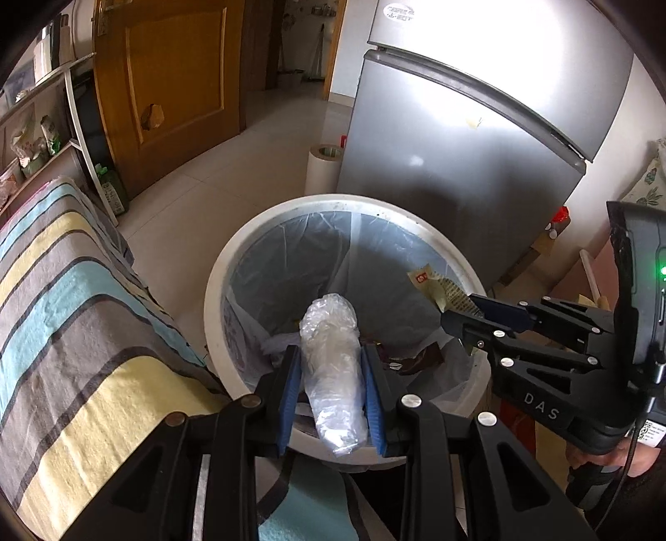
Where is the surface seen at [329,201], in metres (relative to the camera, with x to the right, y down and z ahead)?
(0.000, -0.086, 0.250)

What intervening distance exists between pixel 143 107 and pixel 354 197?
42.93 inches

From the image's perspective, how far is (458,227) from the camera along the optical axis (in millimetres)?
507

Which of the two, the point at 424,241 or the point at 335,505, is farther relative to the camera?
the point at 424,241

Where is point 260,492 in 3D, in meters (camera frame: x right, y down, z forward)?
(-0.030, 0.091, 0.083)

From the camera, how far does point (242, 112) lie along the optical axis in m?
1.190

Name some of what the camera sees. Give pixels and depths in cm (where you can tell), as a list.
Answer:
- silver fridge (458, 146): 38.2 cm
- green printed snack wrapper (433, 283): 17.4 cm
- crumpled clear plastic wrap (329, 333)
- white round bin (217, 291): 17.3 cm
- paper roll (323, 167): 73.0 cm

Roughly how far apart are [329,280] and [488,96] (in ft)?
1.383

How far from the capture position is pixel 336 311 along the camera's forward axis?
4.81 inches

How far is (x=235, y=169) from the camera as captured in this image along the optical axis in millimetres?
1063

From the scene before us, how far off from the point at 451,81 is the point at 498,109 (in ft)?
0.311

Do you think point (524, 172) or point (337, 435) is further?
point (524, 172)

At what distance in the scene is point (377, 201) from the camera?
26.1 centimetres

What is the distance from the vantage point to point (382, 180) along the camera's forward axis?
1.739 ft

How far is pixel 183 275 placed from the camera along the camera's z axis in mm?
721

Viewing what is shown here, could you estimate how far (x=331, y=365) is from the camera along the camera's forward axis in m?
0.103

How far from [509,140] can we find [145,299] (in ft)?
2.032

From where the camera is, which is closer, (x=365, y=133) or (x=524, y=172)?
(x=524, y=172)
